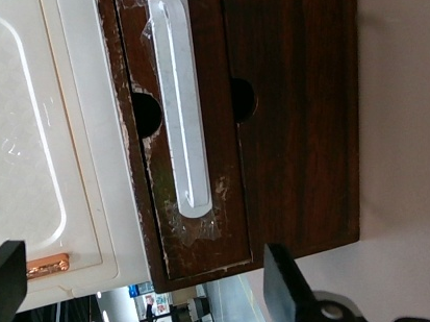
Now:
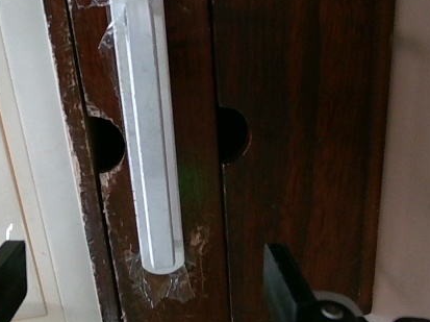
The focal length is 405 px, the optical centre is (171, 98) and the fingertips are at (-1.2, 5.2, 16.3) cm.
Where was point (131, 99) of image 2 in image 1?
[172, 72]
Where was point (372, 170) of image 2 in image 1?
[350, 122]
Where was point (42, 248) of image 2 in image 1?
[97, 205]
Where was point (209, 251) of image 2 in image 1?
[230, 197]
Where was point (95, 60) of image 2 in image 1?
[137, 48]
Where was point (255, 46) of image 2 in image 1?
[257, 29]
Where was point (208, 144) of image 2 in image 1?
[225, 109]
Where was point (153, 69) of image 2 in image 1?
[188, 48]
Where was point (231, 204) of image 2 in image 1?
[246, 156]
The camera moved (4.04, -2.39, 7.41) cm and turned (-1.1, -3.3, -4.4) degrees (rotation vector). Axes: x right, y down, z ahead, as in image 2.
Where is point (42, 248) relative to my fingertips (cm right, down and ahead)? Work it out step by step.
Same point in image 1: (97, 205)
Lens distortion: small
Corrected for the turn = (97, 205) rotated by (1.1, 3.3, 4.4) degrees = (114, 191)
Disparity in x = 114 − 42 = 72 px
Pixels from centre = 114 − 171 = -57 px
Depth = (focal length × move right − pixels from centre × move ahead) ÷ disparity = (405 × 4.04 − (-57) × 7.41) ÷ 72 = (1636.2 − (-422.37)) ÷ 72 = 2058.57 ÷ 72 = 28.6 cm
Right of the camera = (x − centre x) × depth ÷ focal length = (42 − 171) × 28.6 ÷ 405 = -9.1 cm
Down from the camera = (y − centre y) × depth ÷ focal length = (248 − 98) × 28.6 ÷ 405 = 10.6 cm
Offset = (right, down, depth) − fingertips = (-9.1, 10.6, 28.6) − (-1.2, 5.2, 16.3) = (-7.9, 5.4, 12.3) cm
Between the fingers? no
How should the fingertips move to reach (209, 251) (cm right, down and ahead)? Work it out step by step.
Same point in image 1: (230, 197)
Lens distortion: small
Corrected for the turn = (230, 197) rotated by (1.1, 3.3, 4.4) degrees = (246, 195)
Disparity in y = 195 − 251 = -56 px
Pixels from centre = 195 − 98 = 97 px
Depth = (focal length × move down − pixels from centre × move ahead) ÷ disparity = (405 × (-2.39) − 97 × 7.41) ÷ (-56) = (-967.95 − 718.77) ÷ (-56) = -1686.72 ÷ (-56) = 30.1 cm
Right of the camera = (x − centre x) × depth ÷ focal length = (209 − 171) × 30.1 ÷ 405 = 2.8 cm
Down from the camera = (y − centre y) × depth ÷ focal length = (251 − 98) × 30.1 ÷ 405 = 11.4 cm
Offset = (right, down, depth) − fingertips = (2.8, 11.4, 30.1) − (-1.2, 5.2, 16.3) = (4.0, 6.2, 13.8) cm
Between the fingers? no
